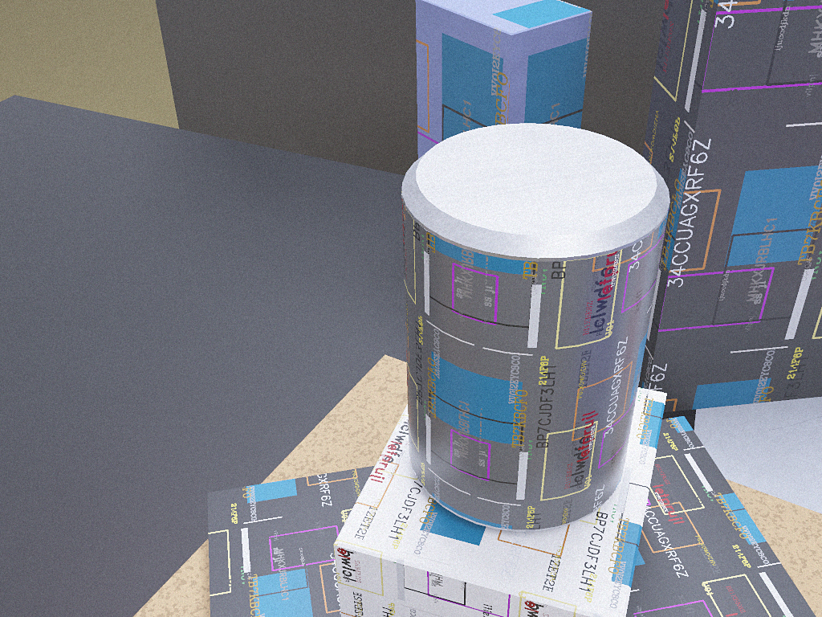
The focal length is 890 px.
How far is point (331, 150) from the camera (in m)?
1.15
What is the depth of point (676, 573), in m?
0.36
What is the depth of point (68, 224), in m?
0.74
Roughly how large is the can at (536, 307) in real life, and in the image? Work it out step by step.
Physical size: about 12.6 cm
Opposite edges: (536, 124), (536, 531)
Size in the image = 531 - 124 = 407 px
